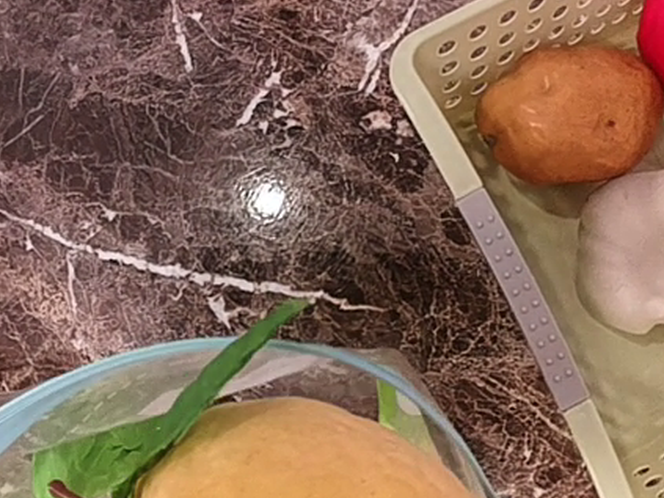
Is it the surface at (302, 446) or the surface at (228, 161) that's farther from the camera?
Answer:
the surface at (228, 161)
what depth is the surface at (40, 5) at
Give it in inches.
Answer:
14.3 inches
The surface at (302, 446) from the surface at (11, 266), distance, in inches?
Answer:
13.0 inches
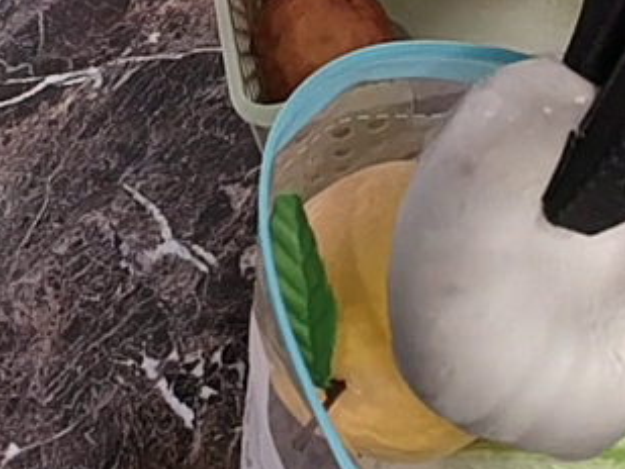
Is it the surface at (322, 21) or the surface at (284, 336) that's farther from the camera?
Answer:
the surface at (322, 21)
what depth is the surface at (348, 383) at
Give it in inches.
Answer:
5.8 inches
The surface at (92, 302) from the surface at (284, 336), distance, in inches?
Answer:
8.2 inches
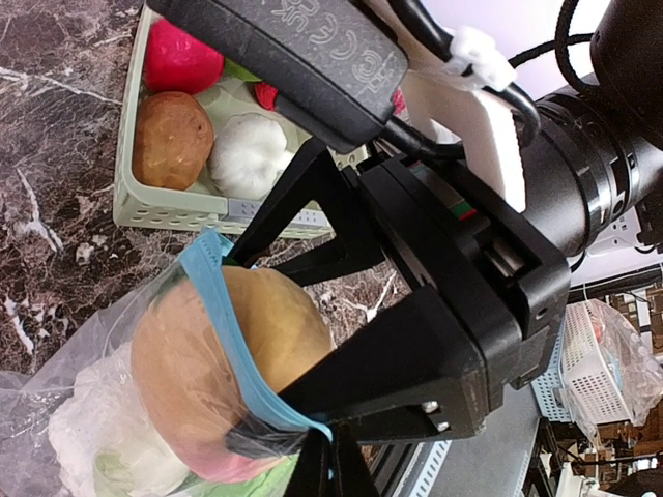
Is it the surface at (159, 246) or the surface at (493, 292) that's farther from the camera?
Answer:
the surface at (159, 246)
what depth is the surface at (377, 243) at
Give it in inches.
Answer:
6.4 inches
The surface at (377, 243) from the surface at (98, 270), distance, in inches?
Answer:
7.5 inches
